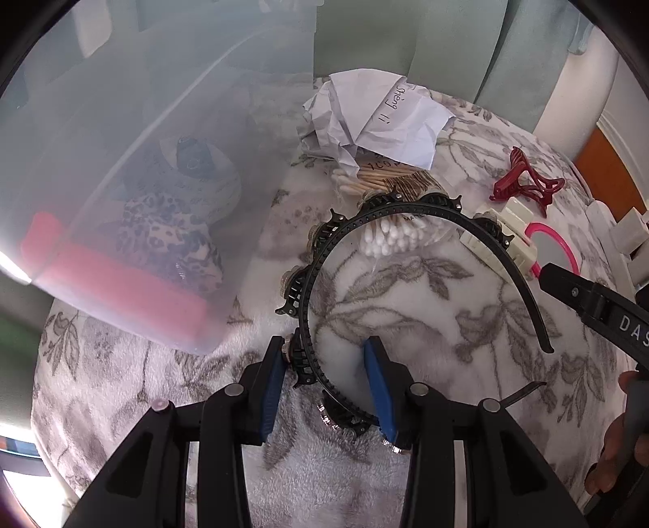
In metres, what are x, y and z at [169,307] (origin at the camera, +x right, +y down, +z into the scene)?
(-0.058, 0.011, 0.081)

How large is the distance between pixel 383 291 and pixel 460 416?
0.081m

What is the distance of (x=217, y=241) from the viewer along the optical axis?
106 millimetres

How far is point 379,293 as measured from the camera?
0.440ft

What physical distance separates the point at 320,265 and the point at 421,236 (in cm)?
5.9

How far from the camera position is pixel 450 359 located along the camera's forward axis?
11.4cm

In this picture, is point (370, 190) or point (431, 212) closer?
point (431, 212)

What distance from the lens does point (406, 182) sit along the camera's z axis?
0.140 meters

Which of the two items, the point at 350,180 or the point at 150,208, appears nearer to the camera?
the point at 150,208

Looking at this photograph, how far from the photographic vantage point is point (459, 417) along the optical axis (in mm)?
62

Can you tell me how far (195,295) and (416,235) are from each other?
11.6 cm

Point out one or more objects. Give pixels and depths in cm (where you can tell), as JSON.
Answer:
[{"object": "black headband", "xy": [406, 208], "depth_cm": 12.4}, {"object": "clear container", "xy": [134, 228]}, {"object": "cotton swabs", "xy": [390, 240], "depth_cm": 13.1}]

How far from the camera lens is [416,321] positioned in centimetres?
12.5

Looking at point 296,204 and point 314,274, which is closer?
point 314,274

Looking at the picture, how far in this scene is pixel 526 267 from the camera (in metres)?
0.113

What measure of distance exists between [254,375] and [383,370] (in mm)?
50

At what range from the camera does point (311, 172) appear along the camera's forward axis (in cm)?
18.4

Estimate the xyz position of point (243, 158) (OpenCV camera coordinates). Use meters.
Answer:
(-0.039, -0.059, 0.109)
